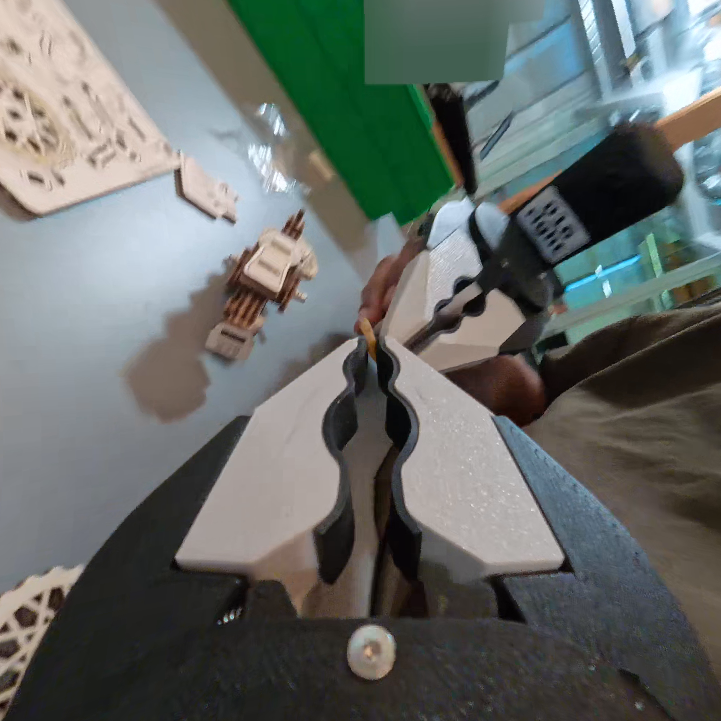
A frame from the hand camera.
The photo places pixel x=688, y=82 at a depth of 322cm.
Out of pixel x=588, y=526 and pixel x=94, y=372, the one further from the camera is pixel x=94, y=372.
The depth of pixel x=326, y=172 is 38cm.
The estimated depth of pixel x=665, y=380 from the camera is 29cm.
